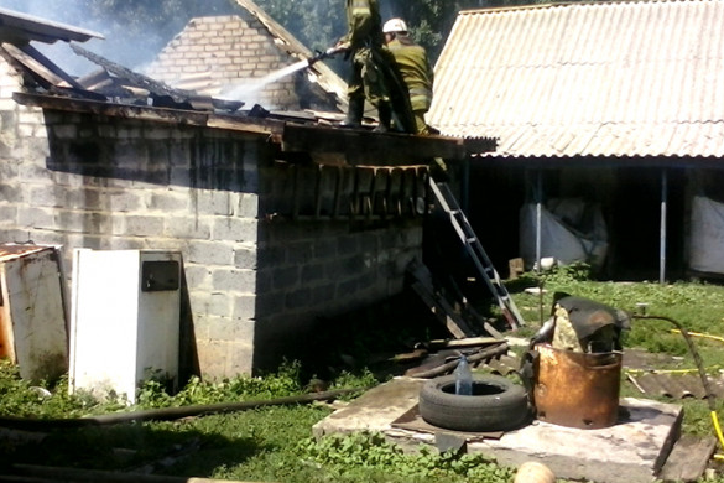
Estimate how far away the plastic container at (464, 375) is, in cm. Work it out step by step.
Edge pixels: (462, 354), (464, 395)
Actual size ≈ 28.7 cm
Apparent size = sqrt((464 - 462)^2 + (395 - 354)^2) = 41 px
Focal length ≈ 970 px
Depth = focal length * actual size / apparent size = 970 * 28.7 / 41 = 679.0 cm
